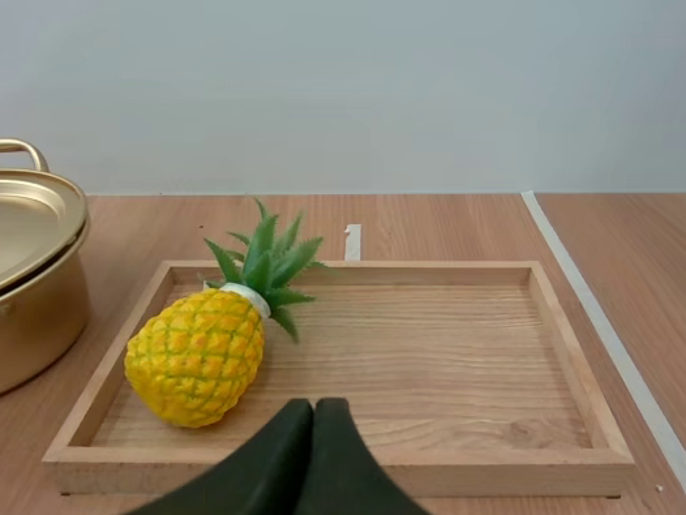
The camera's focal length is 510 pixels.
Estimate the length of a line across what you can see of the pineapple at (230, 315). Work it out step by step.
Actual size ≈ 13.1 cm
Endpoints: (157, 413), (299, 226)
Size in the image = √((299 − 157)² + (413 − 226)²) = 235 px
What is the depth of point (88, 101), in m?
0.429
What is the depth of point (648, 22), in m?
0.402
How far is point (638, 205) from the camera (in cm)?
46.7
